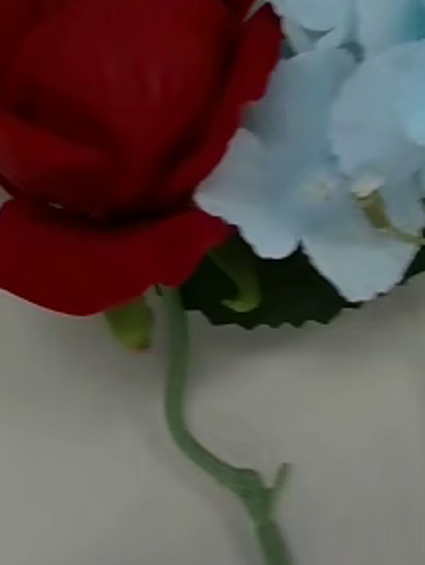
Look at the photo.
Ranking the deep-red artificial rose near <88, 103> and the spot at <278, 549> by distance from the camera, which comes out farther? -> That's the spot at <278, 549>.
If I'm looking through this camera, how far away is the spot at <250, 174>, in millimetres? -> The camera is 149 millimetres from the spot at <250, 174>.
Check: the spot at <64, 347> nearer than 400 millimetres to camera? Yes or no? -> Yes
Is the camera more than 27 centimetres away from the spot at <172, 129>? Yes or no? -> No
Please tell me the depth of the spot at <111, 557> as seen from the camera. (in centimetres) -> Looks like 20.5 centimetres.
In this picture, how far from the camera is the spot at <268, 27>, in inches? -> The depth is 6.0 inches.
